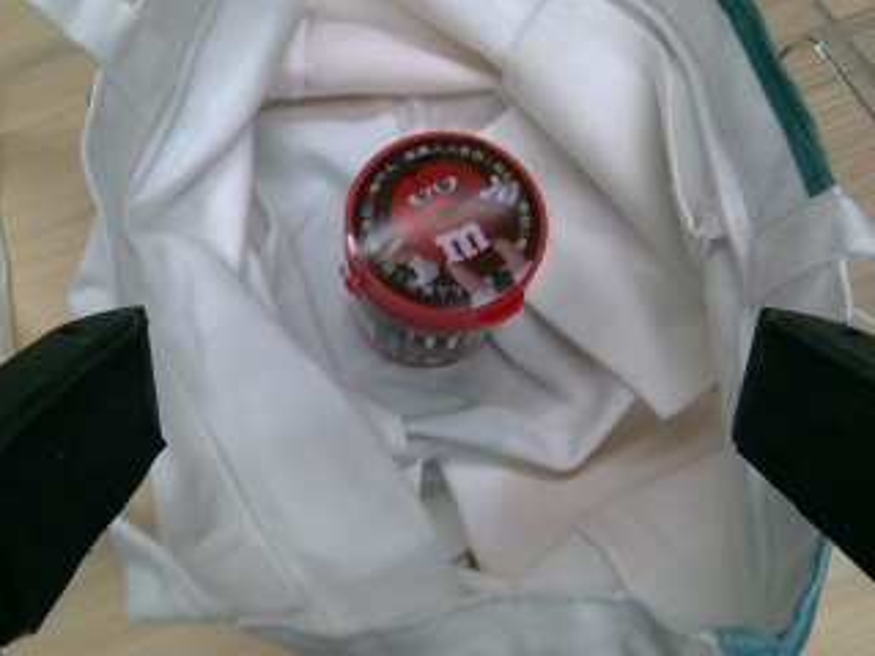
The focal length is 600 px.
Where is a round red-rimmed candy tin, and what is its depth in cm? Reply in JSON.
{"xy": [445, 231], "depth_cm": 18.3}
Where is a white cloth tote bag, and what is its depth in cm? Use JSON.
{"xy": [506, 503], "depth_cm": 21.7}
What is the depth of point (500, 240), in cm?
18.4
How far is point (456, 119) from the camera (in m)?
0.283
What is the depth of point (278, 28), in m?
0.245
